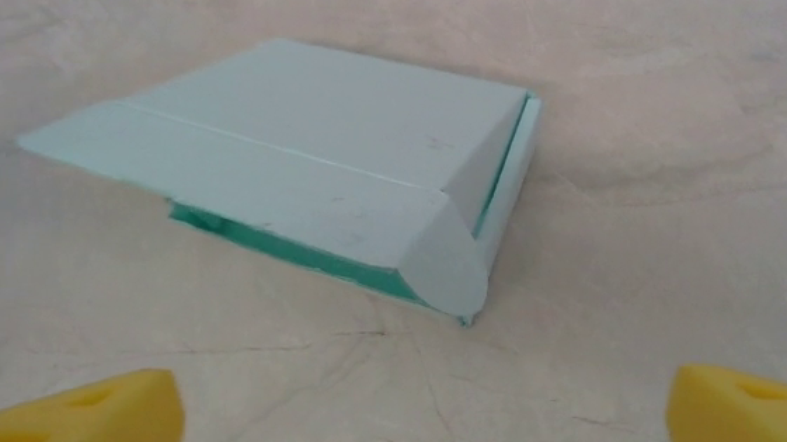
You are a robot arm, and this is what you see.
### Am I, at my fingertips, closer than 30 cm to the box at (324, 138)? Reply YES or NO.
YES

